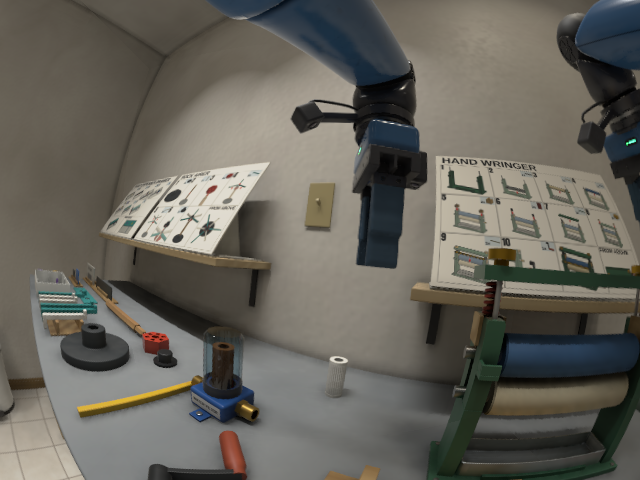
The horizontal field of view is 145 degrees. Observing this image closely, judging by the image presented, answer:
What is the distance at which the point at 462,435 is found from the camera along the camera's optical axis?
0.18m

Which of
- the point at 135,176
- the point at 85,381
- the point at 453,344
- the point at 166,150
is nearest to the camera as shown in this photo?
the point at 85,381

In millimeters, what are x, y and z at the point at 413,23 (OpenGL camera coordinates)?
(306, 710, -574)

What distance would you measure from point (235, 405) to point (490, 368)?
31.5 cm

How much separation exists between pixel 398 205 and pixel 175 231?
23.27 inches

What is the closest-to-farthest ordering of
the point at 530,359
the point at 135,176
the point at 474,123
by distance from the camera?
the point at 530,359, the point at 474,123, the point at 135,176

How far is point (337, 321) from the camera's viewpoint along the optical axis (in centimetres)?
57.0

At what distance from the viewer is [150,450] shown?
166mm

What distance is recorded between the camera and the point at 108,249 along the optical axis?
3.978 feet

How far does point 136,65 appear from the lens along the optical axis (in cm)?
115.8

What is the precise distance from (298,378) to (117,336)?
0.40 meters

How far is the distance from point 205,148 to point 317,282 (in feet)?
2.23

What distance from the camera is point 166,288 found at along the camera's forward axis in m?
0.86

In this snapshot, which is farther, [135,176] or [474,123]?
[135,176]

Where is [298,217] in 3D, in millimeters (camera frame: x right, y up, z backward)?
(-55, 58, -648)

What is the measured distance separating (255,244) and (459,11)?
1.04m

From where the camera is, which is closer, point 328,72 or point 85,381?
point 85,381

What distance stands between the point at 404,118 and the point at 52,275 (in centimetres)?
116.2

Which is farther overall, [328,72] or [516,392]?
[328,72]

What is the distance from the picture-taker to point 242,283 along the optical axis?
2.292 ft

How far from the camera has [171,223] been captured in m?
0.63

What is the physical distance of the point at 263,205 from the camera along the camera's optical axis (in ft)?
2.30

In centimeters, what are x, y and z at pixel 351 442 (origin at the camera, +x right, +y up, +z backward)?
(4.2, -27.2, -26.2)
